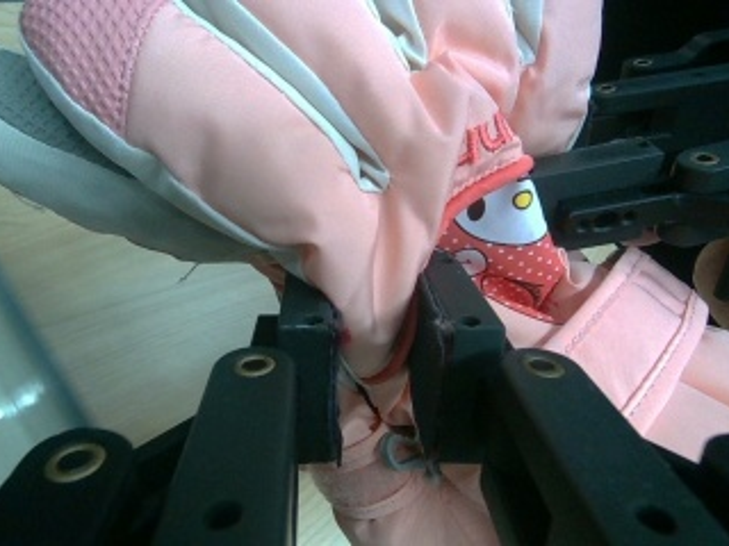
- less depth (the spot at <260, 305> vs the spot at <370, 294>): The spot at <370, 294>
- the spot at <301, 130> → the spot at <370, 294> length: 0.030 meters
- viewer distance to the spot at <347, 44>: 0.075 meters
